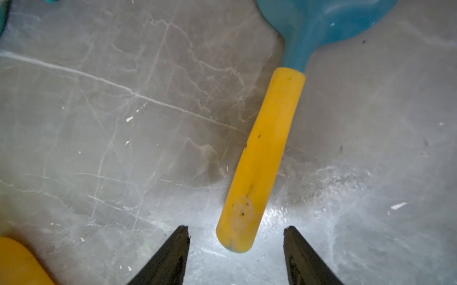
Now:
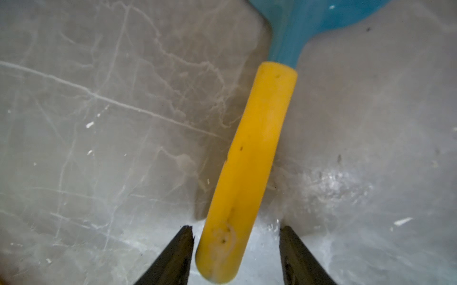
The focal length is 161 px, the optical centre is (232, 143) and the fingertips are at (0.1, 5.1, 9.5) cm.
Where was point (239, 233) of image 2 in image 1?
[255, 208]
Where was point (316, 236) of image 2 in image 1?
[321, 218]
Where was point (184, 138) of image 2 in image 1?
[208, 131]
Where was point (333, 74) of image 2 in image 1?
[335, 77]
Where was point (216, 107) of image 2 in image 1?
[237, 105]
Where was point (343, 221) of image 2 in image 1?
[345, 205]
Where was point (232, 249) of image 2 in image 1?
[249, 221]
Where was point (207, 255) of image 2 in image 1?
[228, 227]
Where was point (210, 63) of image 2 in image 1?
[233, 69]
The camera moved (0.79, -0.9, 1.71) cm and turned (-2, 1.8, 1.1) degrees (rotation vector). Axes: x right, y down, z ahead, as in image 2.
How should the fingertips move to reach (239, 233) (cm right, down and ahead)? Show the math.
In image 1: (255, 208)
Lens distortion: small
Corrected for the turn = (255, 208) rotated by (2, -1.8, -1.1) degrees = (251, 201)
Shift in y = 201 - 233 = -32 px
Pixels from centre = 201 - 143 = 58 px
Depth = (focal length × move down - pixels from centre × move ahead) / shift = (161 × (-0.9) - 58 × 1.71) / (-32) = (-144.9 - 99.18) / (-32) = -244.08 / (-32) = 7.6 cm
Right of the camera ≈ 0.3 cm
Down from the camera ≈ 4.0 cm
Offset = (right, down, depth) - fingertips = (0.3, 4.0, 7.6) - (0.1, 5.1, 9.5) = (0.2, -1.1, -1.9) cm
Would the fingertips close on that exact spot? maybe
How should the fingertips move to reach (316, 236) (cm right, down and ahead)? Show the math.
In image 1: (321, 218)
Lens distortion: small
Corrected for the turn = (321, 218) rotated by (2, -1.8, -1.1) degrees = (315, 208)
Shift in y = 208 - 236 = -28 px
Pixels from centre = 208 - 143 = 65 px
Depth = (focal length × move down - pixels from centre × move ahead) / shift = (161 × (-0.9) - 65 × 1.71) / (-28) = (-144.9 - 111.15) / (-28) = -256.05 / (-28) = 9.1 cm
Right of the camera ≈ 4.7 cm
Down from the camera ≈ 4.9 cm
Offset = (right, down, depth) - fingertips = (4.7, 4.9, 9.1) - (0.1, 5.1, 9.5) = (4.6, -0.2, -0.4) cm
Would the fingertips close on that exact spot? maybe
